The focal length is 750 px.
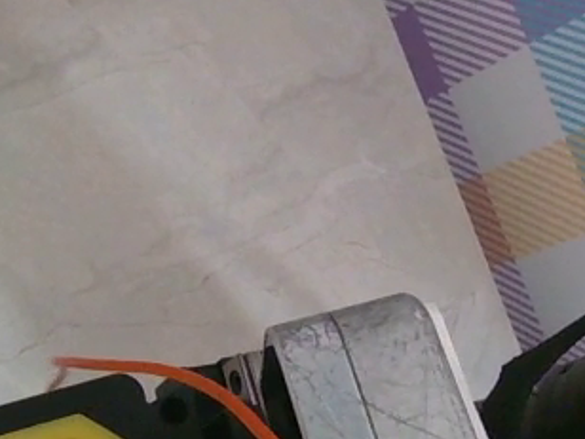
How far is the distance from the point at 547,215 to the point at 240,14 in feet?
1.122

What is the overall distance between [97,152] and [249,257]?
4.32 inches

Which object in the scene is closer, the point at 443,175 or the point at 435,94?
the point at 443,175

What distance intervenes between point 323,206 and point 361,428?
0.428 metres

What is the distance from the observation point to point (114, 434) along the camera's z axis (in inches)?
5.67

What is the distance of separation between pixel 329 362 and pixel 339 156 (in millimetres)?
458

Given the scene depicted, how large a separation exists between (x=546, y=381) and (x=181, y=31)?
360 millimetres

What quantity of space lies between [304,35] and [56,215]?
26.9 centimetres

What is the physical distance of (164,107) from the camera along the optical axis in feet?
1.479

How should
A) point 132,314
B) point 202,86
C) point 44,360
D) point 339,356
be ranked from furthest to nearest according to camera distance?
point 202,86
point 132,314
point 44,360
point 339,356

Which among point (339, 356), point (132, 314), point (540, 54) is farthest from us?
point (540, 54)

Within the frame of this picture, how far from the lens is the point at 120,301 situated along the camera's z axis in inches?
15.12

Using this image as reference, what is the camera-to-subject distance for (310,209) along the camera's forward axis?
511 mm

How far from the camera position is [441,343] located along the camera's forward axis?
0.341ft

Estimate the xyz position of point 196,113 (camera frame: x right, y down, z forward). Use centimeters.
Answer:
(-5.8, -6.4, 46.8)

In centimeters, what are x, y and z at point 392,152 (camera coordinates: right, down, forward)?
(7.9, -5.2, 60.1)

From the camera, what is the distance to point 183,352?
399 millimetres

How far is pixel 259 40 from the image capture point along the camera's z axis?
534 millimetres

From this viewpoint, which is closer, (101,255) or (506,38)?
(101,255)

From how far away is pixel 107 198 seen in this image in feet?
1.316

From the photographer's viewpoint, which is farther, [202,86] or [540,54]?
[540,54]

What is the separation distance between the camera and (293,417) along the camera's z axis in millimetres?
100

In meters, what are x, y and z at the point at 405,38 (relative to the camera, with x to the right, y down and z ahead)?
(0.111, -0.174, 0.750)
